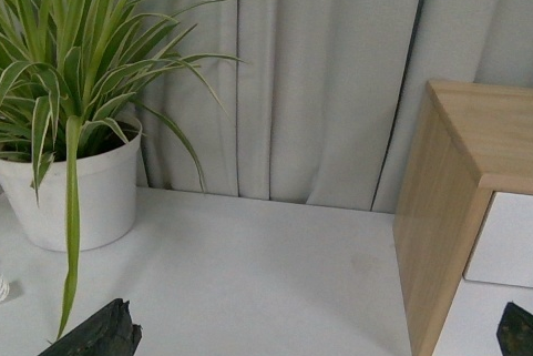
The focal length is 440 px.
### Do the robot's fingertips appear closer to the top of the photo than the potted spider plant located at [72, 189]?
No.

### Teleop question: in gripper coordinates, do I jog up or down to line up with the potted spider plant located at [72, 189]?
down

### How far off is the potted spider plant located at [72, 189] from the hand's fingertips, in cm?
34.5

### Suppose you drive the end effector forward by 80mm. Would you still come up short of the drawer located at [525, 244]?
Yes.

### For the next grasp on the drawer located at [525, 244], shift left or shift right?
right

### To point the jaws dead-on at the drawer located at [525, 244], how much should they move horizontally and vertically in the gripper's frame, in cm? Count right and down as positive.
17.7, 10.1

